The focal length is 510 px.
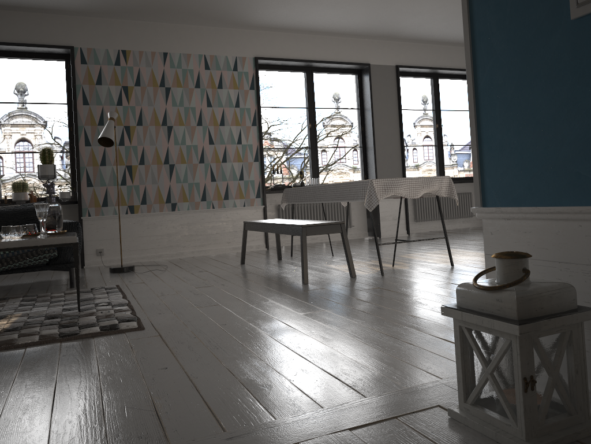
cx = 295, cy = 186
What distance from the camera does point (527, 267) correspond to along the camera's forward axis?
1.41 meters

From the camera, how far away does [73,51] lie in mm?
6052

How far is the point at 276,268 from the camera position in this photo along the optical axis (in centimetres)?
495

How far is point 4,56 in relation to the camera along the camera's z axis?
5.97 meters

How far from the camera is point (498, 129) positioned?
5.70 feet

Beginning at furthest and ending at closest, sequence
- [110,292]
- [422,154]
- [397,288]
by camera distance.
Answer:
[422,154], [110,292], [397,288]

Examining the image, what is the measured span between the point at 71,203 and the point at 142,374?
4480mm

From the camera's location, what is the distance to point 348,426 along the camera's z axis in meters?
1.47

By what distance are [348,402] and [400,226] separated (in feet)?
20.8

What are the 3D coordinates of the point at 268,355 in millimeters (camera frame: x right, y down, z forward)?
(-115, 725, 2197)

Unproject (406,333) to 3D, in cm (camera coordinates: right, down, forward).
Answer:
(52, 69, 241)

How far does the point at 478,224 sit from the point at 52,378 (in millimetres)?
7871

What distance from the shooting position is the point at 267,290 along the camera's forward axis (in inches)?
149

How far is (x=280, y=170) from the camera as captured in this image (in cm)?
715

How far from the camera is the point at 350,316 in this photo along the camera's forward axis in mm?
2812

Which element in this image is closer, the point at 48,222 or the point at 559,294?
the point at 559,294

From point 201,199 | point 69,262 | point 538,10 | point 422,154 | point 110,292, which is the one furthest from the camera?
point 422,154

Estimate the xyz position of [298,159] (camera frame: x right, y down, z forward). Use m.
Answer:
(0.21, -2.18, 41.04)

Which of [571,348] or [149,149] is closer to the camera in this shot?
[571,348]

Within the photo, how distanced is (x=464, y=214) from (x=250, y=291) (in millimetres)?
5759

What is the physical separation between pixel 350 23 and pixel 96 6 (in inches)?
127

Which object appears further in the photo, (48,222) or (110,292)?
(110,292)

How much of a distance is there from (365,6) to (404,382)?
5.45m
